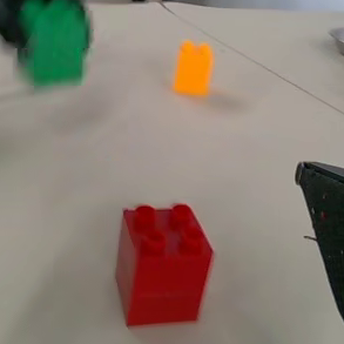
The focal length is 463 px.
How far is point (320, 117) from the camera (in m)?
0.416
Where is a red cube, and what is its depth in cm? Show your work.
Position in the image: (162, 263)
Opposite edges: (164, 208), (164, 323)
Apparent size = 323 - 208 = 115 px
Physical size ≈ 4.8 cm
Depth = focal length * physical size / apparent size = 463 * 4.8 / 115 = 19.3 cm
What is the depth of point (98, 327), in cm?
19.0
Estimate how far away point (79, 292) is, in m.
0.206
